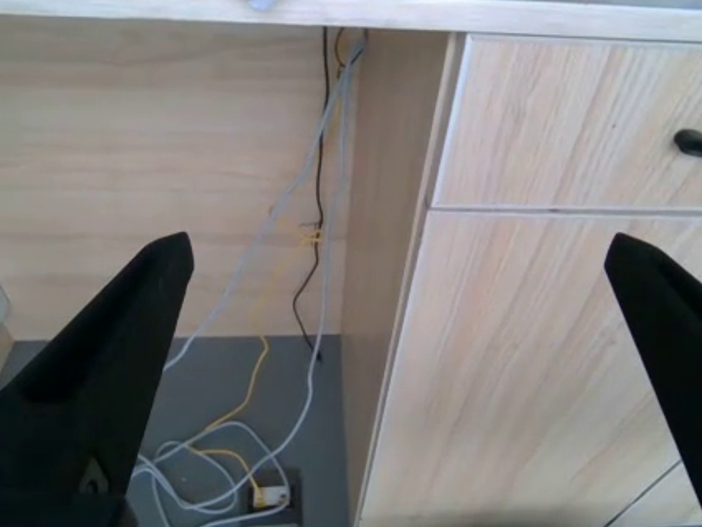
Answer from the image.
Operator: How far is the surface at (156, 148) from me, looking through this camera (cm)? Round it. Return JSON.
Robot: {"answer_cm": 90}
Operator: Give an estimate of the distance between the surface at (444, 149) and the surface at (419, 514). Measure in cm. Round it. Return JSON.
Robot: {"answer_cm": 62}
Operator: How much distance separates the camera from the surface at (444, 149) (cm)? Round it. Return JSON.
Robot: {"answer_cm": 36}
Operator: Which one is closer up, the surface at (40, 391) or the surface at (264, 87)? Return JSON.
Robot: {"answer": "surface at (40, 391)"}
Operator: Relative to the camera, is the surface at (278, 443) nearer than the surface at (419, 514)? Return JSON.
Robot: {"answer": false}
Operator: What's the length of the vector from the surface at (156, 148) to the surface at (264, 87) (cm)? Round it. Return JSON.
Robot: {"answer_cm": 21}
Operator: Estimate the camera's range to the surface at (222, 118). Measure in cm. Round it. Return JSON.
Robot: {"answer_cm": 87}
